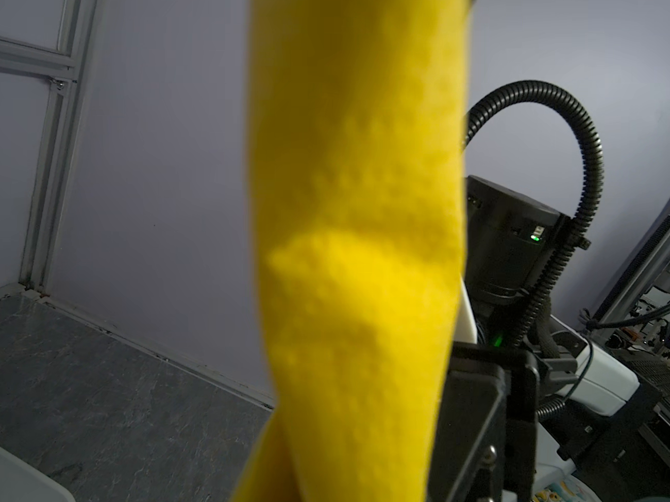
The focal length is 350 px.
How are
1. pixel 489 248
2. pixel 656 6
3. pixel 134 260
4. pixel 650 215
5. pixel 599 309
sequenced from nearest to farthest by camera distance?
1. pixel 489 248
2. pixel 656 6
3. pixel 650 215
4. pixel 599 309
5. pixel 134 260

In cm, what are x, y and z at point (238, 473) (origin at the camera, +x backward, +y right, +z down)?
(-52.2, -14.0, 30.8)

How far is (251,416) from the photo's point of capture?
653 millimetres

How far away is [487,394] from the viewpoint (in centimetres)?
11.5

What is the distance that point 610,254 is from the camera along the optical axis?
0.59m

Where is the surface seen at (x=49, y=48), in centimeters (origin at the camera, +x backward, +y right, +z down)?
(-57.6, -43.6, -29.2)

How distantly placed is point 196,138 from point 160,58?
0.13 metres

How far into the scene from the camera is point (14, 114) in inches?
22.59

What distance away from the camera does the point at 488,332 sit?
0.649 feet

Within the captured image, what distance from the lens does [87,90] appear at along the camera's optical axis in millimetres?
631

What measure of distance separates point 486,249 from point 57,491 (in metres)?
0.49

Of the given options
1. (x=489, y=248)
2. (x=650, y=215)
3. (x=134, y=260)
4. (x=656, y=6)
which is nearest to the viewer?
(x=489, y=248)

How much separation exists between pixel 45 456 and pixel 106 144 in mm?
462

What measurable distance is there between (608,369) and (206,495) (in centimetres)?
41.9

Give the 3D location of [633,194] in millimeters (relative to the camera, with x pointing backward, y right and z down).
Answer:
(-565, 520, -91)

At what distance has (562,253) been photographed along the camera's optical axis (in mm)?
185

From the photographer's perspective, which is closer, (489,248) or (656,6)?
(489,248)

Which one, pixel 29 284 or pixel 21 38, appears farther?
pixel 29 284

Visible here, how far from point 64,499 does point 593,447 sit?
1.915ft

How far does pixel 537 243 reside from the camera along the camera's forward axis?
0.608ft

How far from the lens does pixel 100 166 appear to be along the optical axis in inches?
26.29

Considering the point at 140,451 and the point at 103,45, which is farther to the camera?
the point at 103,45

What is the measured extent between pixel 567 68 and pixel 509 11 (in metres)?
0.13
